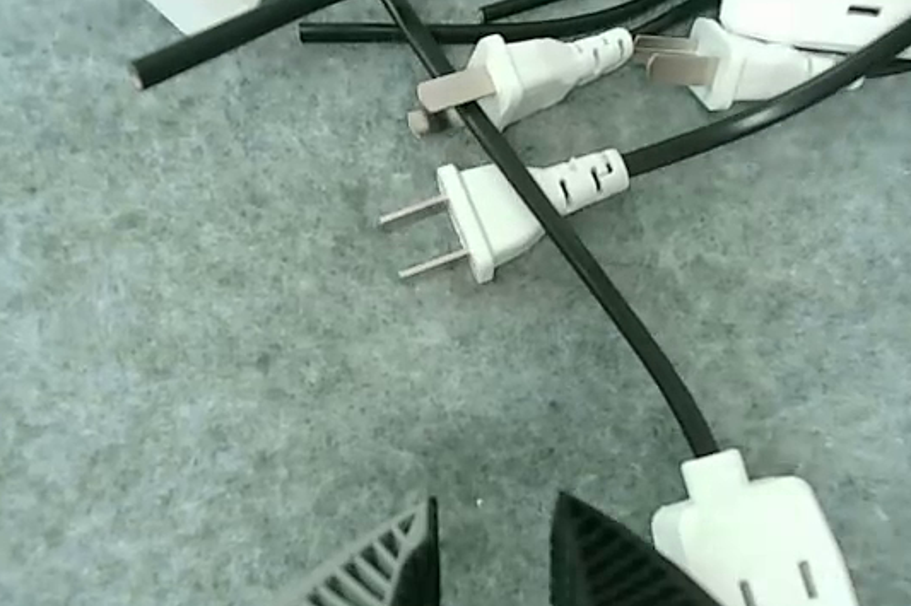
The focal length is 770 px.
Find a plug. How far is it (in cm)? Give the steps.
Position in the image: (515, 79)
Edges: (518, 43), (522, 118)
Apparent size = sqrt((522 - 518)**2 + (118 - 43)**2) = 75 px
True size ~ 1.5 cm
Depth = focal length * true size / apparent size = 770 * 1.5 / 75 = 15.4 cm
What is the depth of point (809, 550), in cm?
13.8
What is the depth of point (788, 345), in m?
0.166
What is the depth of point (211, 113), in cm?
16.0
